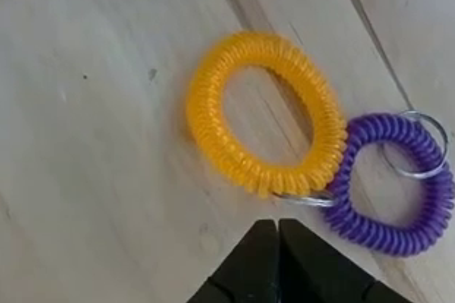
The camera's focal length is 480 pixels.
[request] Always grabbing the rightmost remaining item in view, which of the purple coil seen at (392, 129) or the orange coil seen at (249, 49) gets picked second?
[reply] the orange coil
[request] If columns are counted from the image's left edge, is the orange coil seen at (249, 49)'s column number minus the purple coil seen at (392, 129)'s positive or negative?
[reply] negative
[request] If a banner gradually covered the image from the top down, which of the orange coil seen at (249, 49) or the purple coil seen at (392, 129) would be hidden first?
[reply] the orange coil
